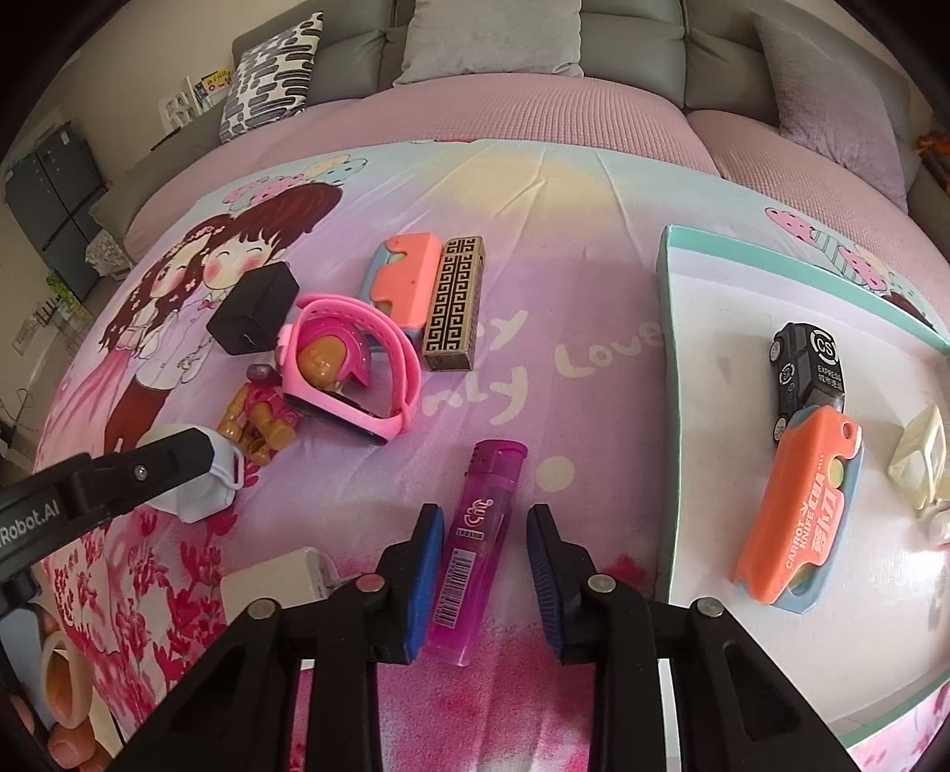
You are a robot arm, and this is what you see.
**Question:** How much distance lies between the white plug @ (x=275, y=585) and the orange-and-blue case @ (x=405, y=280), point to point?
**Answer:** about 5.7 inches

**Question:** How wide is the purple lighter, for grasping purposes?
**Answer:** about 0.7 inches

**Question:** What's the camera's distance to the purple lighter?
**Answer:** about 4.4 inches

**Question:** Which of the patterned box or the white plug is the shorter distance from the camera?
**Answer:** the white plug

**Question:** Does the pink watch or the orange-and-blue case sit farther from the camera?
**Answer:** the orange-and-blue case

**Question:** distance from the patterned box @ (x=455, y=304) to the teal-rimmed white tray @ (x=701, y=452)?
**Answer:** about 4.8 inches

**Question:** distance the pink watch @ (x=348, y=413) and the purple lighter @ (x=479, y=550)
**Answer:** about 2.6 inches

